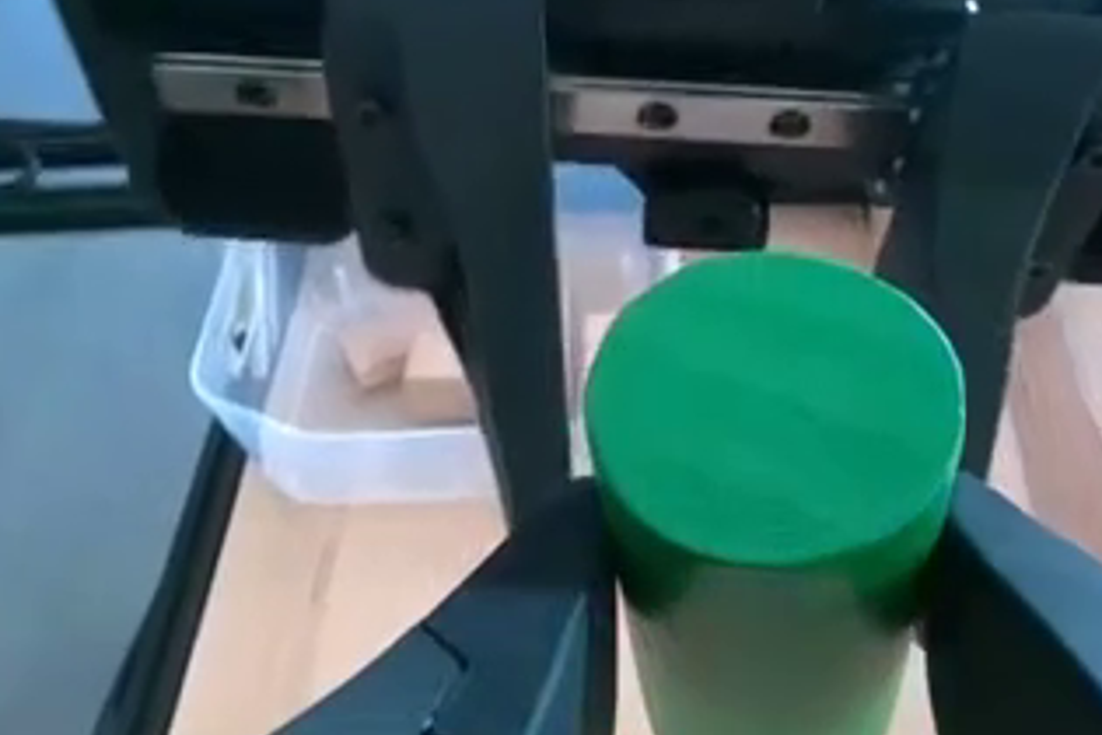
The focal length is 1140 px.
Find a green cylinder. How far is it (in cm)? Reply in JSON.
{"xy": [774, 404], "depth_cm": 8.8}
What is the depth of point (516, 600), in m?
0.079
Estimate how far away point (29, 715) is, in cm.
133.0
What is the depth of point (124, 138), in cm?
16.9
